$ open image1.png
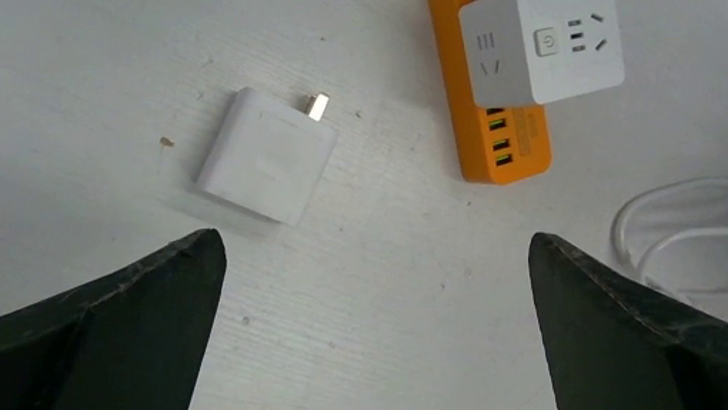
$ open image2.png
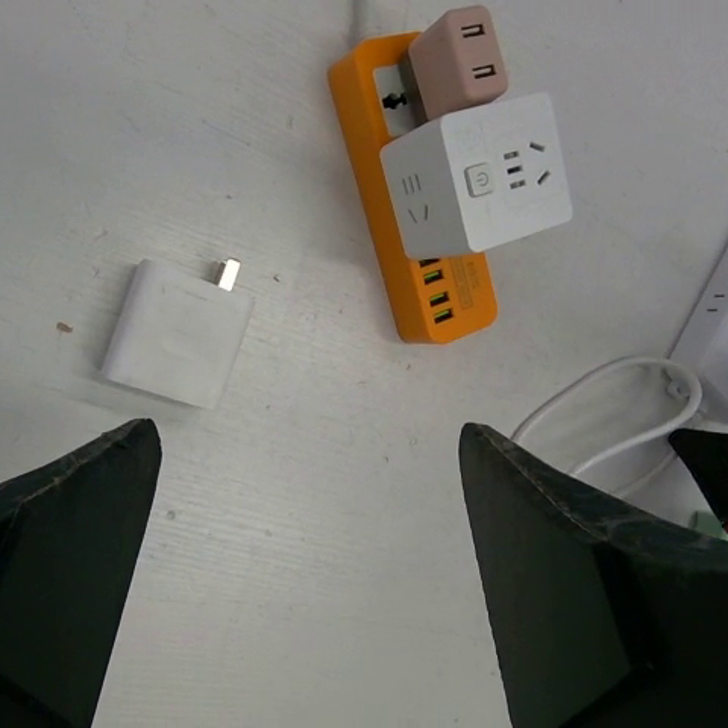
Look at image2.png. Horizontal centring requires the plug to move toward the right.
